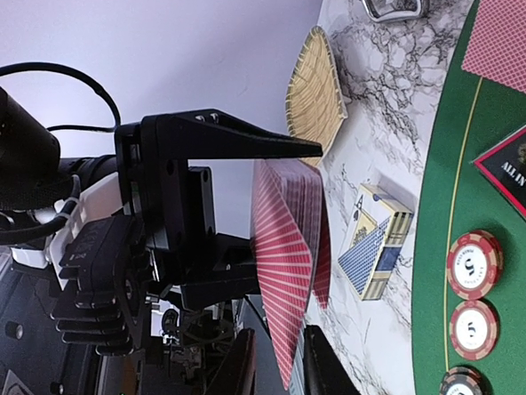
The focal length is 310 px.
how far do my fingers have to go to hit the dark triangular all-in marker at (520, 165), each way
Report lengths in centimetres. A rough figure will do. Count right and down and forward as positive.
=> [13, -4, 6]
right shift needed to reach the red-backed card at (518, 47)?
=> Yes.
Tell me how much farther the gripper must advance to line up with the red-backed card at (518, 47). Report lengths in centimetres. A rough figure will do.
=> 10
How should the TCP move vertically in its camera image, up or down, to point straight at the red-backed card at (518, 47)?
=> up
